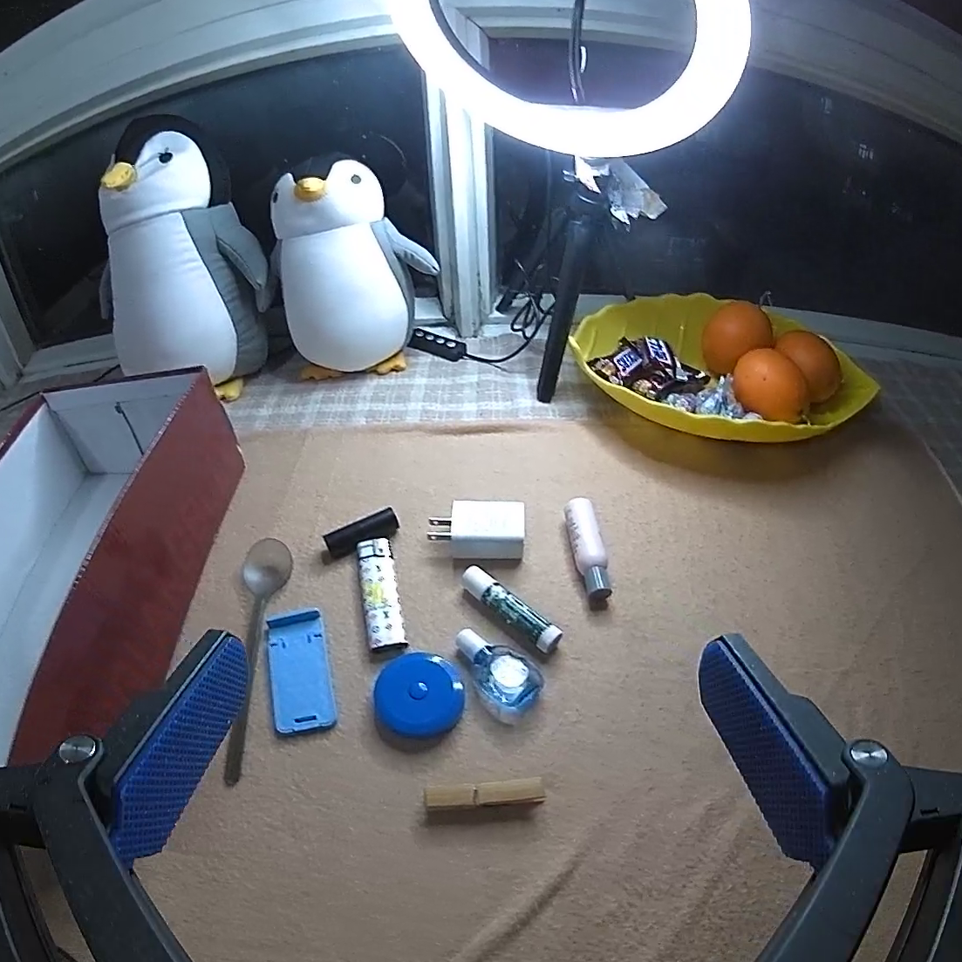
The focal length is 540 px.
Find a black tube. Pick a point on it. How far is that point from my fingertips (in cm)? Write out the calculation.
Where the fingertips would meet: pixel (476, 628), depth ≈ 12.9 cm
Black tube: pixel (361, 531), depth ≈ 36.0 cm
Forward = object depth - fingertip depth = 36.0 - 12.9 = 23.1 cm
Right of the fingertips ≈ -7.6 cm
Down from the fingertips ≈ -0.1 cm
Total distance = sqrt(forward^2 + right^2 + down^2) = sqrt(23.1^2 + (-7.6)^2 + (-0.1)^2) = 24.3 cm
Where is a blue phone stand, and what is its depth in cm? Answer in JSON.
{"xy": [300, 671], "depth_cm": 29.5}
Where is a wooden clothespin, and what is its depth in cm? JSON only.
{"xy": [485, 800], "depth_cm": 23.2}
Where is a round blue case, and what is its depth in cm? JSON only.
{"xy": [419, 699], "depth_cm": 27.2}
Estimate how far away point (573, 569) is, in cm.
34.5
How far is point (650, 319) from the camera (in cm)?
51.2
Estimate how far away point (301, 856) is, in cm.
21.8
